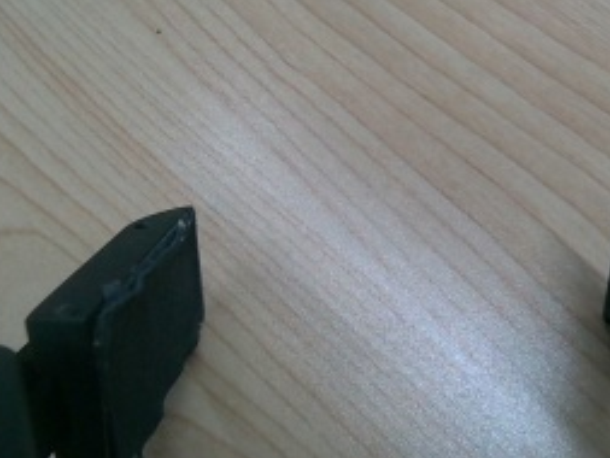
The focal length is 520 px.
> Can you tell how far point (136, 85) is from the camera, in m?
0.134 metres, roughly.
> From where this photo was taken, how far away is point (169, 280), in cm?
I'd say 7.9 centimetres.
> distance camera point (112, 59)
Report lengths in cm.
13.9 centimetres or so.
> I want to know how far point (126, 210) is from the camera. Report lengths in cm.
11.8 centimetres from the camera.
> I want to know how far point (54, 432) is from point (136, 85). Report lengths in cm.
The distance is about 9.3 centimetres.
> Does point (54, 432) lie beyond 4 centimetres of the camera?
Yep
